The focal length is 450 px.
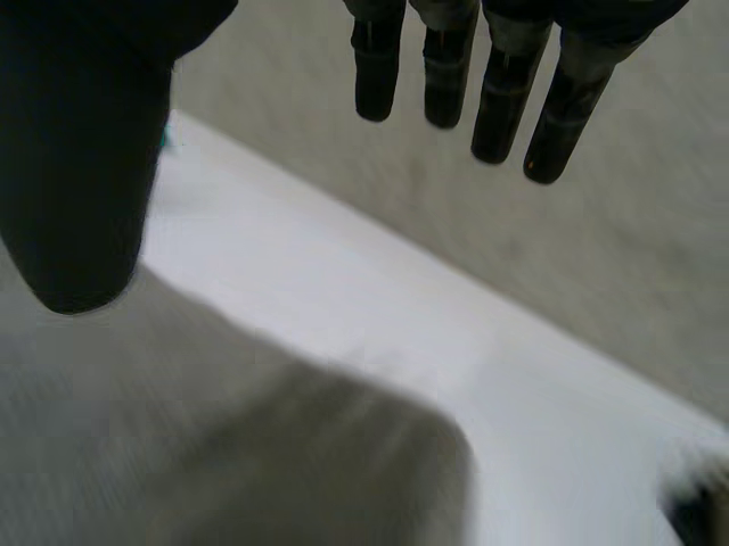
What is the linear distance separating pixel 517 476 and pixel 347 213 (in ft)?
1.654

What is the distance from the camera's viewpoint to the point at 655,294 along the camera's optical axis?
0.589 meters

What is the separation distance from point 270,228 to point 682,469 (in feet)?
1.550

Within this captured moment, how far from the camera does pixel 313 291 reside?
1.348ft

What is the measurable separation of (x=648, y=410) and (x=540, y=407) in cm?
20.9

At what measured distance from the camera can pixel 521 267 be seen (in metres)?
0.659

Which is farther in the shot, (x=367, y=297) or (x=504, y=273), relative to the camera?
(x=504, y=273)

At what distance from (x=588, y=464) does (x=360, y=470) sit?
0.209 m

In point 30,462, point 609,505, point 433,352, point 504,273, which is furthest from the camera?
point 504,273

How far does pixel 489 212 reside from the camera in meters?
0.666

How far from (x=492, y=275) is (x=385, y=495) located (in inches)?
19.31

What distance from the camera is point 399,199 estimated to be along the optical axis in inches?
28.50

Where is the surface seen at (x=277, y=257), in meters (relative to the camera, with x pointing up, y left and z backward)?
(0.011, 0.082, -0.442)

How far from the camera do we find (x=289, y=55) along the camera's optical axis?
0.767 metres

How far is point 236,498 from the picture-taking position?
20.1 cm

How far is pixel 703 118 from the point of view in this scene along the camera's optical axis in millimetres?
537

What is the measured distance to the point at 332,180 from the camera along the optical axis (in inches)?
30.38

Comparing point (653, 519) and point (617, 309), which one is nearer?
point (653, 519)

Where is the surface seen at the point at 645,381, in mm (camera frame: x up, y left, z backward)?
(-153, -386, -604)

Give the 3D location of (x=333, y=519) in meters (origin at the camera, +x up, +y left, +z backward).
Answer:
(-0.120, 0.013, -0.214)

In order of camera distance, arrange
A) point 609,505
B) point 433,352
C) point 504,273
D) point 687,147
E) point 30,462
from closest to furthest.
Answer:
point 30,462 < point 609,505 < point 433,352 < point 687,147 < point 504,273

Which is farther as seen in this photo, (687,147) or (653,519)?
(687,147)

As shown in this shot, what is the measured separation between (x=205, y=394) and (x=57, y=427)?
71 millimetres
